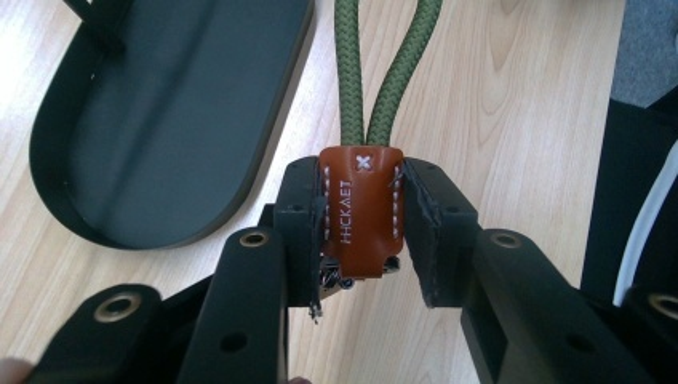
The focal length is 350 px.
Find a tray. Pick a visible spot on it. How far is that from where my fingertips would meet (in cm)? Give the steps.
Where the fingertips would meet: pixel (354, 177), depth ≈ 10.8 cm
Tray: pixel (160, 136), depth ≈ 27.3 cm
Ahead = object depth - fingertip depth = 27.3 - 10.8 = 16.5 cm
Right of the fingertips ≈ -14.6 cm
Down from the fingertips ≈ -3.9 cm
Distance = √(ahead² + right² + down²) = √(16.5² + (-14.6)² + (-3.9)²) = 22.4 cm
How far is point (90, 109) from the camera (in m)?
0.274
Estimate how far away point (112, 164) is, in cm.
26.7
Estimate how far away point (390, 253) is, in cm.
9.6
